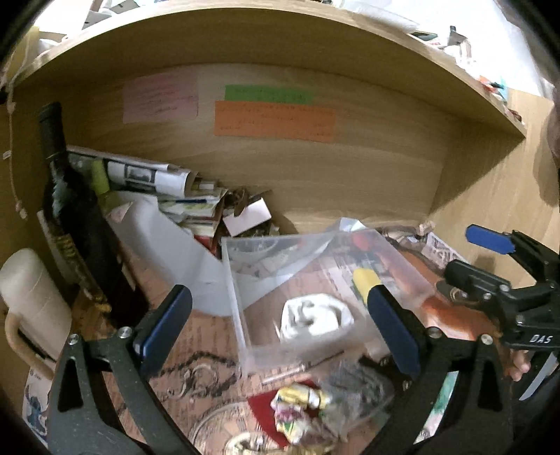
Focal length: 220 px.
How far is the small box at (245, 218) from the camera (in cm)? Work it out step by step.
Real size ~ 7.1 cm
Endpoints: (226, 228), (267, 208)
Size in pixels = sqrt((267 - 226)**2 + (228 - 208)**2) = 46 px
Depth = focal length * real size / size in pixels = 220 * 7.1 / 46 = 34.0 cm
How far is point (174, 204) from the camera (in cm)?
25.7
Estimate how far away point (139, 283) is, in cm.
23.4
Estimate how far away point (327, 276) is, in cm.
34.2
